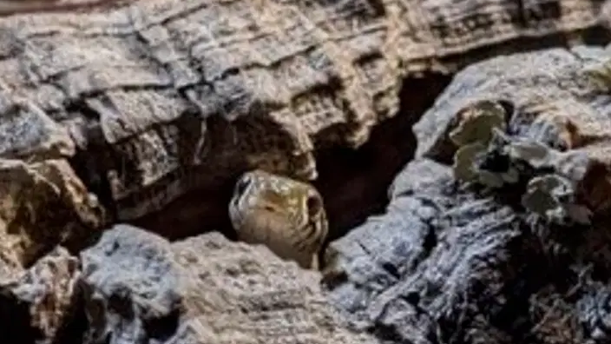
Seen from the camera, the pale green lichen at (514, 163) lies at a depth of 269 millimetres.
